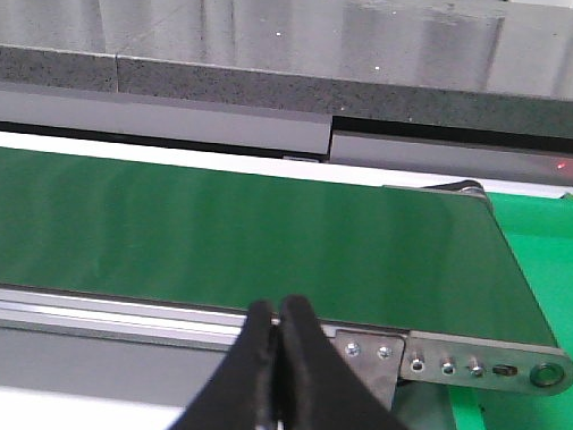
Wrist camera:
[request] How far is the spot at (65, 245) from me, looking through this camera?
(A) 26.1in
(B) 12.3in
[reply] B
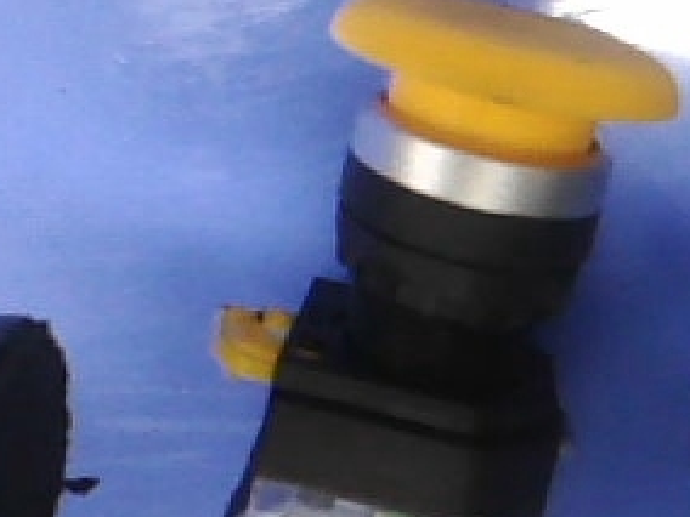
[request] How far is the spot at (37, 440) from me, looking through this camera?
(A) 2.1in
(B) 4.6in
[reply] B
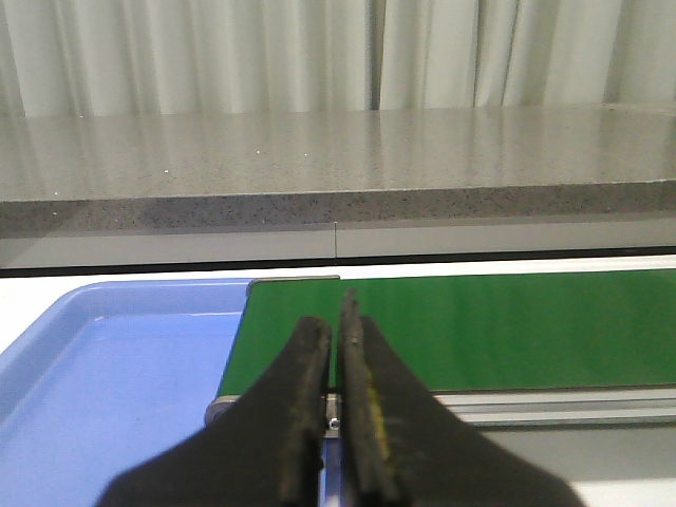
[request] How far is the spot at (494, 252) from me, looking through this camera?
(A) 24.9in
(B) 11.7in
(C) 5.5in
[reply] A
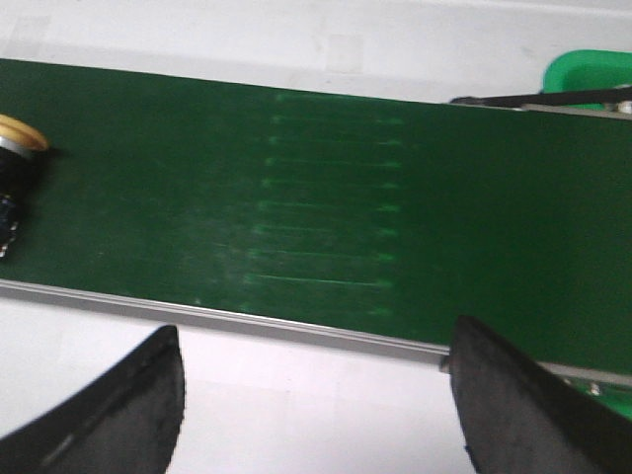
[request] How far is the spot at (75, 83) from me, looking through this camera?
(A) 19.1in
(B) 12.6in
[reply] B
